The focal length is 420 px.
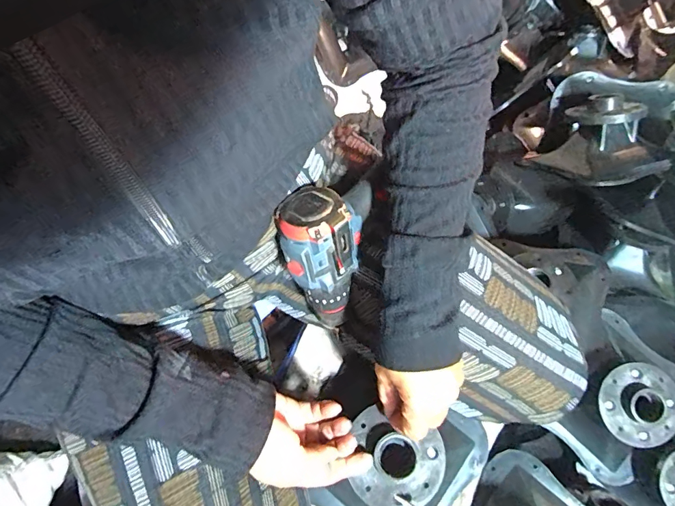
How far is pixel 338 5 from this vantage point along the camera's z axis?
253 mm

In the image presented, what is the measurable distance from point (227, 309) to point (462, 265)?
0.777ft

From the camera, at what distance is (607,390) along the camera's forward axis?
1.731 ft

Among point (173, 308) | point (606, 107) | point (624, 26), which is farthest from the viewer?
point (624, 26)

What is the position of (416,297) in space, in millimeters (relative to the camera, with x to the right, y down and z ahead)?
(64, 36, 343)

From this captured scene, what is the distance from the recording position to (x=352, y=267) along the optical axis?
0.389 meters

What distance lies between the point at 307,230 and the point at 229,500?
0.785ft

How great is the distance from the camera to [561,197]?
2.230ft

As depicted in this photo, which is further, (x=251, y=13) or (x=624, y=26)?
(x=624, y=26)

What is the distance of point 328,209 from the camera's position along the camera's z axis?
1.145 feet

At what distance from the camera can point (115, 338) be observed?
0.333 m

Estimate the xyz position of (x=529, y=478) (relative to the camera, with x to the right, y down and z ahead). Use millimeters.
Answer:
(236, 279, 524)

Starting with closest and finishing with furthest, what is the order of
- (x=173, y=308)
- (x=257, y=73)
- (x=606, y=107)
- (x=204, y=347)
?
(x=257, y=73)
(x=173, y=308)
(x=204, y=347)
(x=606, y=107)

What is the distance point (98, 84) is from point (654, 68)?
1.085 m

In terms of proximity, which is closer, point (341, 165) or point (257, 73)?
point (257, 73)

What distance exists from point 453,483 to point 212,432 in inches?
11.20

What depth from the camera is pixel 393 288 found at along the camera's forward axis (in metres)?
0.349

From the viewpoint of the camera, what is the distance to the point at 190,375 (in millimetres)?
341

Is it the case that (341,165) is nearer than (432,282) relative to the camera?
No

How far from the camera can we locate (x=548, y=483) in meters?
0.514

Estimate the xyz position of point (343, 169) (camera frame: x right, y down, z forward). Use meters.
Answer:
(0.006, -0.087, 0.443)

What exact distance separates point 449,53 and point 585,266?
1.463ft

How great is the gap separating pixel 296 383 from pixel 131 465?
0.192 meters
